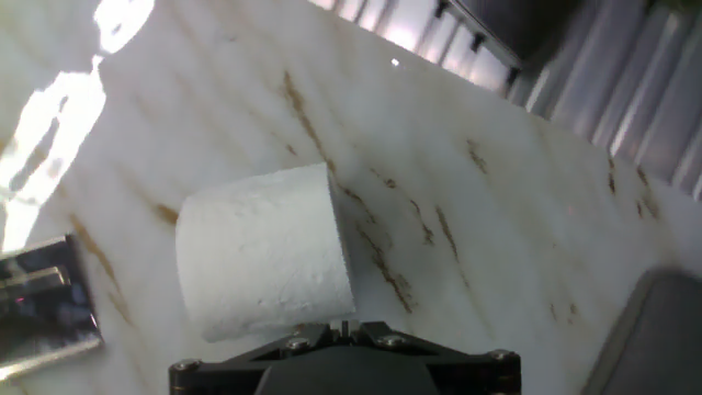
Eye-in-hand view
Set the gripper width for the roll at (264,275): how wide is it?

10.5 centimeters.

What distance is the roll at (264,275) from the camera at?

32.0 centimeters.

